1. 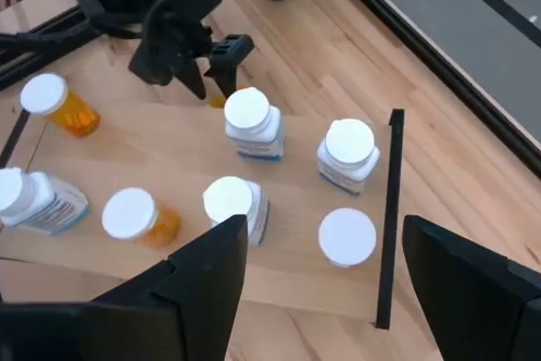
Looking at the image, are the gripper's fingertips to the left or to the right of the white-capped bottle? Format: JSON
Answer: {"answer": "right"}
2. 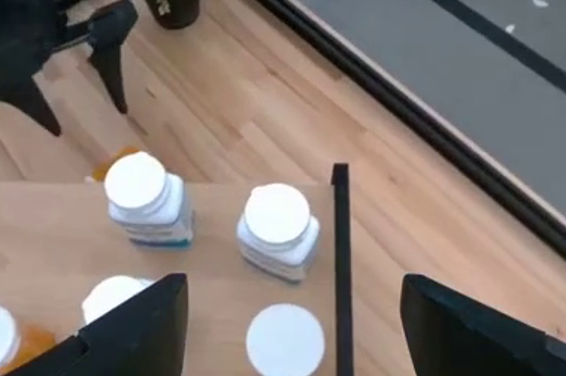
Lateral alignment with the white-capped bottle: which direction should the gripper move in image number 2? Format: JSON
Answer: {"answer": "left"}
